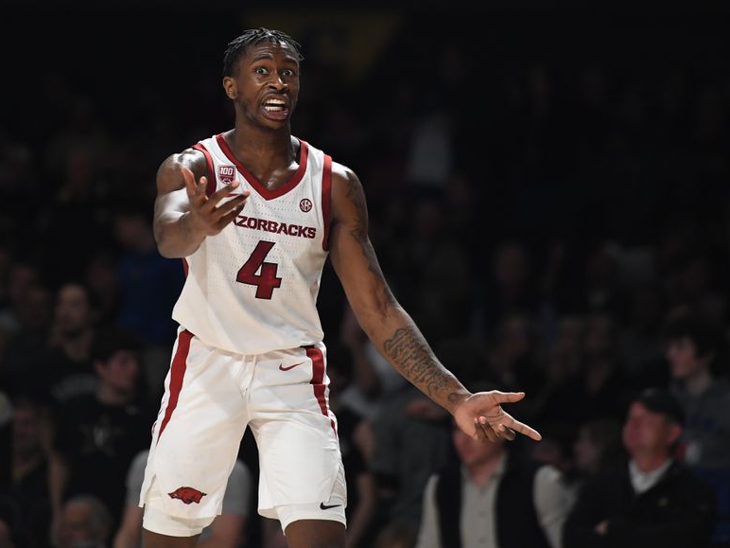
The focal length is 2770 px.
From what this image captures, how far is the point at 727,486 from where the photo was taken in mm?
15295

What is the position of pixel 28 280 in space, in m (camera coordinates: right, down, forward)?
(-2.61, 0.05, 21.49)

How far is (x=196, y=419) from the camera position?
33.1ft

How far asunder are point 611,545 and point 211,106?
14662 millimetres

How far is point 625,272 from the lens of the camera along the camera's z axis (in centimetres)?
2234

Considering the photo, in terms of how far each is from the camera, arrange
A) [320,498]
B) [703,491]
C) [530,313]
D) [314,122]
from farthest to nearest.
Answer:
1. [314,122]
2. [530,313]
3. [703,491]
4. [320,498]

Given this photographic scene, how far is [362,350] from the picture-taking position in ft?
62.5

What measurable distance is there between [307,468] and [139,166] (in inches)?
650

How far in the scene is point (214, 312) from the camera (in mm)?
10219

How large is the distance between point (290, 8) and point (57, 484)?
44.9 feet

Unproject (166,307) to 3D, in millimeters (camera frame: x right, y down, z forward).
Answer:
(-1476, 247, 20627)

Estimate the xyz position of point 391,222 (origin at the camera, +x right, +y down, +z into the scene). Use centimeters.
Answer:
(23, -44, 2394)

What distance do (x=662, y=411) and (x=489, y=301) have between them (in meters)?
7.51

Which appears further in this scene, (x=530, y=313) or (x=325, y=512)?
(x=530, y=313)

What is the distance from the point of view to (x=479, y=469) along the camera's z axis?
48.4 feet

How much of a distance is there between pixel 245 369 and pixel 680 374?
21.8ft

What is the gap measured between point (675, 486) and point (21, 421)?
475 cm

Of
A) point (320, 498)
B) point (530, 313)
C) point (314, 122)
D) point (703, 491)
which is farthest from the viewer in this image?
point (314, 122)

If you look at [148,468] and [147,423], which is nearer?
[148,468]

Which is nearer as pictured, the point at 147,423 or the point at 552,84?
the point at 147,423

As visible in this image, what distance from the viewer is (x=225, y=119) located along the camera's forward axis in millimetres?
27783

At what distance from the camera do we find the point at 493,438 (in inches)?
390

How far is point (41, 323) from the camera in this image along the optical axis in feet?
68.4
